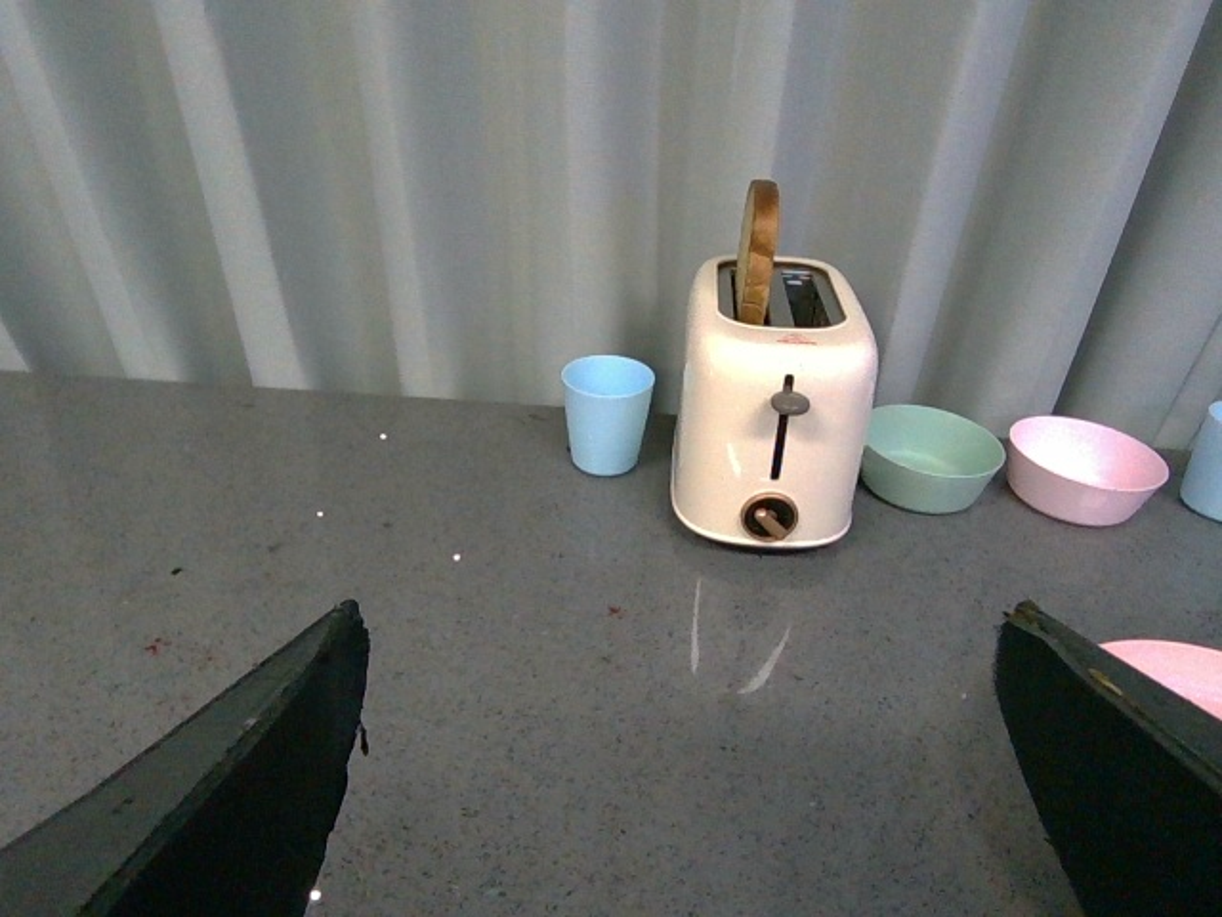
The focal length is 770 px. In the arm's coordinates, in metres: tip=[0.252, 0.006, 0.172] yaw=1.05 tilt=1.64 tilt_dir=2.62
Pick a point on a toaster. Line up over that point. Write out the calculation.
Toaster: pixel (778, 392)
Where the gripper would land: below the image
Offset right in the image ≈ 0.101 m
Offset up in the image ≈ 0.368 m
Image right, in the arm's axes = (cos(yaw), sin(yaw)) = (cos(1.05), sin(1.05)) = (0.498, 0.867)
Image up, in the arm's axes = (-sin(yaw), cos(yaw)) = (-0.867, 0.498)
Move = offset right × image right + offset up × image up = 0.101 × (0.498, 0.867) + 0.368 × (-0.867, 0.498) = (-0.269, 0.271) m
New position = tip + move = (0.252, 0.006) + (-0.269, 0.271) = (-0.017, 0.277) m
Length of the move = √((-0.269)² + 0.271²) = 0.382 m
Lined up already (within 0.02 m)? 0.382 ≥ 0.02, so no
